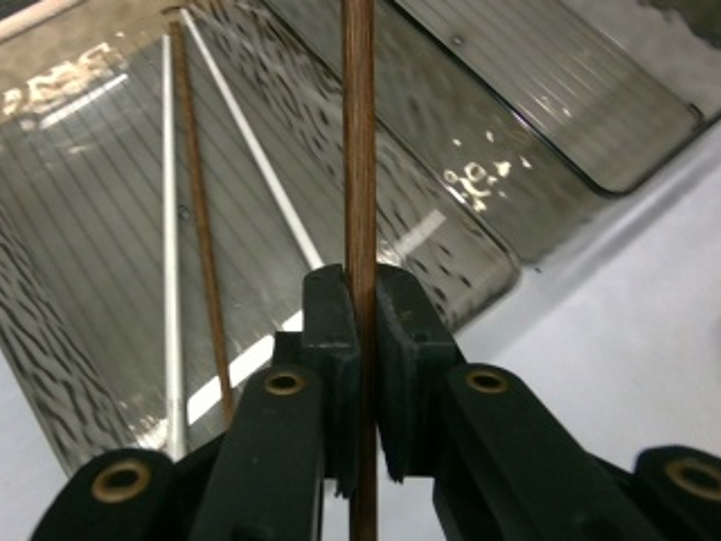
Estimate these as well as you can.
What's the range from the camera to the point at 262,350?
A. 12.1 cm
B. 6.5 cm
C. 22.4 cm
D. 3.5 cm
C
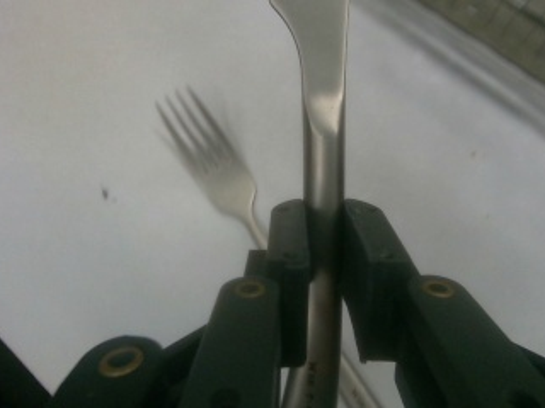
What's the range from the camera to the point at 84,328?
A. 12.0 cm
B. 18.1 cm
B
